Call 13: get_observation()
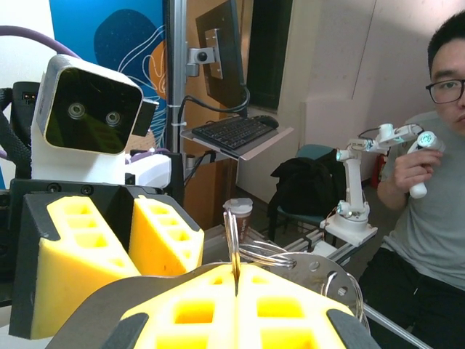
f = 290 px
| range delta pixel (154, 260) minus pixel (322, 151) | -201.6 cm |
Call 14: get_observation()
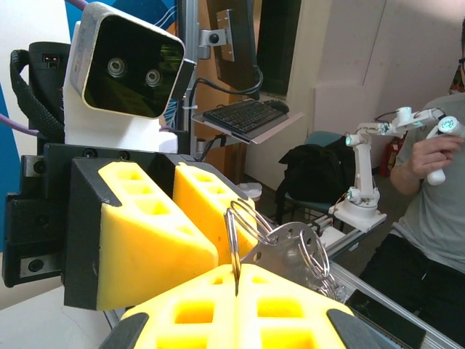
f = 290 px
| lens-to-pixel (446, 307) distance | 76.1 cm |
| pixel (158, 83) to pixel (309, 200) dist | 185.2 cm |
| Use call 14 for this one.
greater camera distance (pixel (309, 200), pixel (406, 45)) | pixel (406, 45) |
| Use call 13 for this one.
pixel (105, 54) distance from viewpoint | 59.8 cm |
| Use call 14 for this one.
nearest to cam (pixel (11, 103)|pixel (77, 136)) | pixel (77, 136) |
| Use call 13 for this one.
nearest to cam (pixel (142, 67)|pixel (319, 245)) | pixel (142, 67) |
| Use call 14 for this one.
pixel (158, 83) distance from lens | 14.1 cm |
